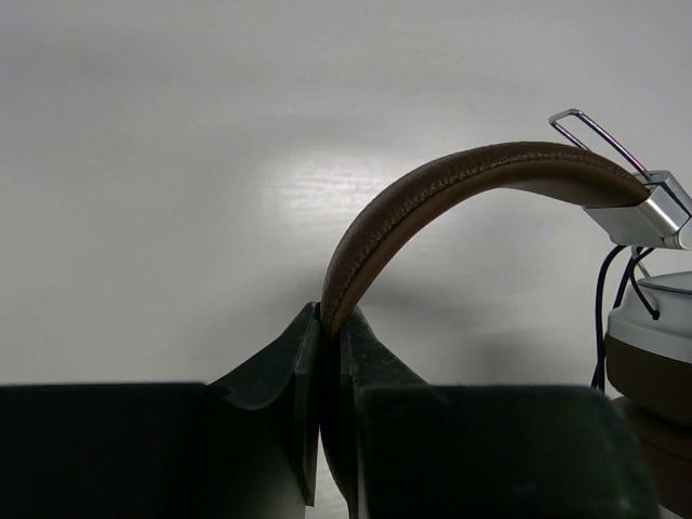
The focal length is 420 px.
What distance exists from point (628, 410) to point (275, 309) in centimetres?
16.7

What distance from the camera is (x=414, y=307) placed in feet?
0.810

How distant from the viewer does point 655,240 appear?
14.7 cm

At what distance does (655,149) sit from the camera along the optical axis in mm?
301

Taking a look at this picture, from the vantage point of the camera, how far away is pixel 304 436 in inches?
3.19

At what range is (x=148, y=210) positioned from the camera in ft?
0.713

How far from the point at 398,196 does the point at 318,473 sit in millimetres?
171

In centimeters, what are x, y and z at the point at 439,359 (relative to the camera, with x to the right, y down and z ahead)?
(5.3, 5.5, 24.8)

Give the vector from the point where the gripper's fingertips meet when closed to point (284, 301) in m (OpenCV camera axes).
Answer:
(-0.029, 0.003, 0.080)

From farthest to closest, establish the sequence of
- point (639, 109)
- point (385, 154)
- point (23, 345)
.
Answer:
point (639, 109)
point (385, 154)
point (23, 345)

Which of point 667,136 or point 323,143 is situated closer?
point 323,143

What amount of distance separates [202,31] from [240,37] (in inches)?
0.80

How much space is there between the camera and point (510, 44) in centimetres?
28.0

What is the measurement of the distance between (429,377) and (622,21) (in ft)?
0.960

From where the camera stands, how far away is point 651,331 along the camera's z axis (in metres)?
0.157

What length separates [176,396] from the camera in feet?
0.113

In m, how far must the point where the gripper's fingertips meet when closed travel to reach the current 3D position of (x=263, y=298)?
0.087

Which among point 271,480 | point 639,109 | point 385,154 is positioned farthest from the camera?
point 639,109

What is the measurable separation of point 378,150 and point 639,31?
0.750 feet

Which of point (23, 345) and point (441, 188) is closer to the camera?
point (441, 188)

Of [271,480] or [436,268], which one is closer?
[271,480]

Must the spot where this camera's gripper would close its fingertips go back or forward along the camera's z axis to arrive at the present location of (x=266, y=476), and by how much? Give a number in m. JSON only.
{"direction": "back", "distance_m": 0.091}

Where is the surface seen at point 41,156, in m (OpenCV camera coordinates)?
(-0.153, -0.054, 0.208)

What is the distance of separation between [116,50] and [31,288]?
129mm

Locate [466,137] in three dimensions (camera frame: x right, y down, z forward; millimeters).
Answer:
(74, -80, 265)

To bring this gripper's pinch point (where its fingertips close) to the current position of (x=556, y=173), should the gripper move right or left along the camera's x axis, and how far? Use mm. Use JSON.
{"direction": "right", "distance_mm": 69}

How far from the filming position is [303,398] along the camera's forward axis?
80 millimetres
